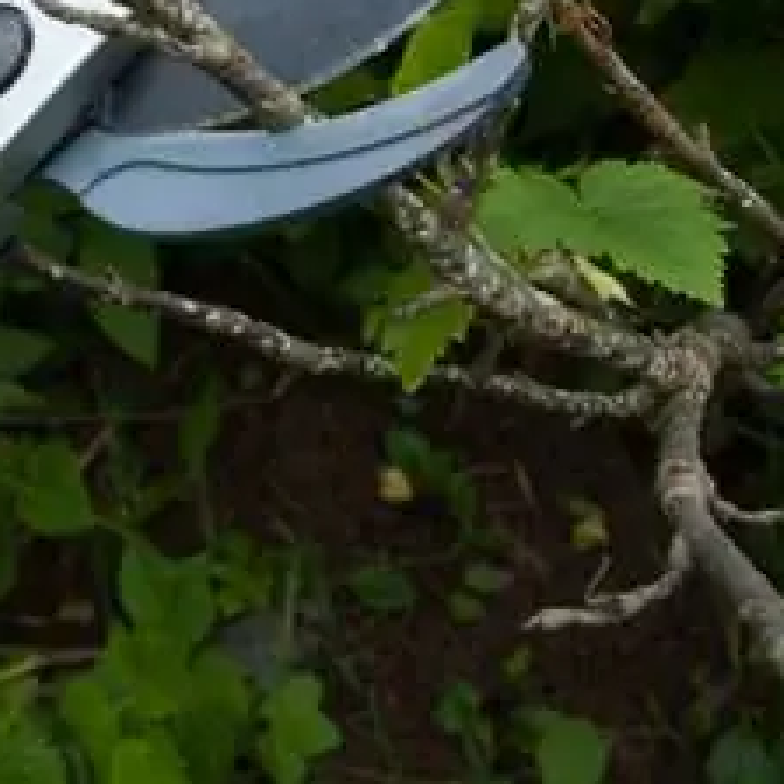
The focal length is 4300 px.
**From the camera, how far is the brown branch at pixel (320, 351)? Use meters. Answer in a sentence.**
The brown branch at pixel (320, 351) is at a depth of 0.670 m.

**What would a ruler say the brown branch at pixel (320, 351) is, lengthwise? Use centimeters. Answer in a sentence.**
At full length, the brown branch at pixel (320, 351) measures close to 9.8 cm.

